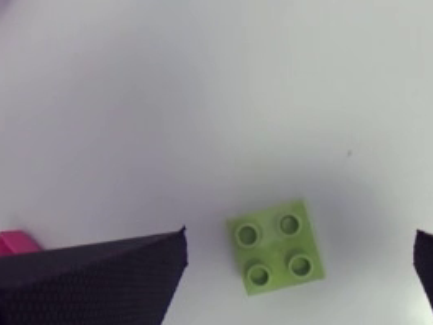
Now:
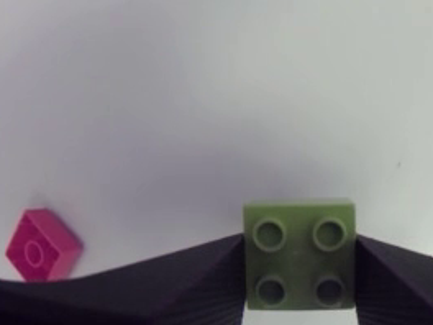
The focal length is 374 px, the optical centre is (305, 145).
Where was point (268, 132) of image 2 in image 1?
[213, 133]
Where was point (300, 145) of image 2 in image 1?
[246, 142]
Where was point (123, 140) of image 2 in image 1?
[82, 157]
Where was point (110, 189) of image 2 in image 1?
[75, 206]
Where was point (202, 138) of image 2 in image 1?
[152, 147]
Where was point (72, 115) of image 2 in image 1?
[37, 139]
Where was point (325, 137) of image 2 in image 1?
[270, 131]
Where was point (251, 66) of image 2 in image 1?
[193, 70]
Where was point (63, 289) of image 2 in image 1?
out of view
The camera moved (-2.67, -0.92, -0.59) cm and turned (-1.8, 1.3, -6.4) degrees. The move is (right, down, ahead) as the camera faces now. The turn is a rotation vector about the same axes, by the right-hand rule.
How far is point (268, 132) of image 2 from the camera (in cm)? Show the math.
Match in image 1: (213, 133)
Lens distortion: small
Without the rotation = (213, 133) rotated by (1.8, -1.3, 6.4) degrees = (206, 110)
Shift in x = 206 - 268 = -62 px
Pixels from centre = 206 - 305 = -99 px
Depth = (focal length · move right - pixels from centre · move ahead) / shift = (374 · (-2.67) - (-99) · (-0.59)) / (-62) = (-998.58 - 58.41) / (-62) = -1056.99 / (-62) = 17.0 cm
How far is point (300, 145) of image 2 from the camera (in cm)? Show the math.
Match in image 1: (246, 142)
Lens distortion: small
Without the rotation = (246, 142) rotated by (1.8, -1.3, 6.4) degrees = (239, 123)
Shift in x = 239 - 300 = -61 px
Pixels from centre = 239 - 305 = -66 px
Depth = (focal length · move right - pixels from centre · move ahead) / shift = (374 · (-2.67) - (-66) · (-0.59)) / (-61) = (-998.58 - 38.94) / (-61) = -1037.52 / (-61) = 17.0 cm
